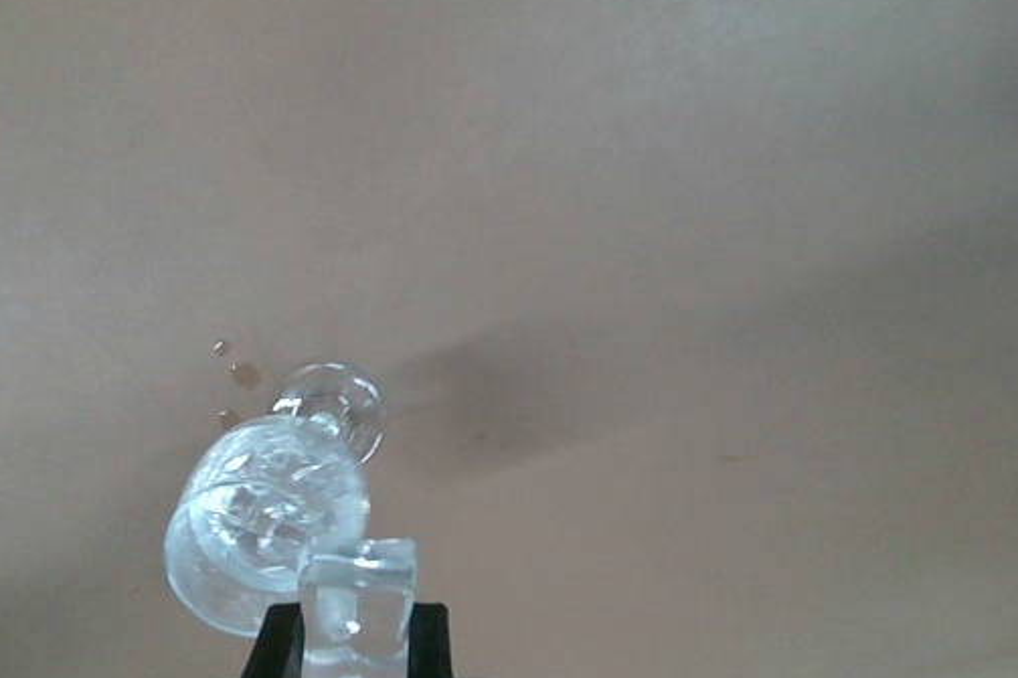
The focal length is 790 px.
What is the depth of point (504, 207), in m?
0.454
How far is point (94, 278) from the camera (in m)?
0.480
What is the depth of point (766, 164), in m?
0.440
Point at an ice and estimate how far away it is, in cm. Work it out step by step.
Location: (355, 585)
Edge pixels: (304, 615), (409, 615)
Size in the image = 409 - 304 = 105 px
Real size ≈ 2.1 cm
Distance from the camera = focal length × real size / size in the image = 790 × 2.1 / 105 = 15.8 cm
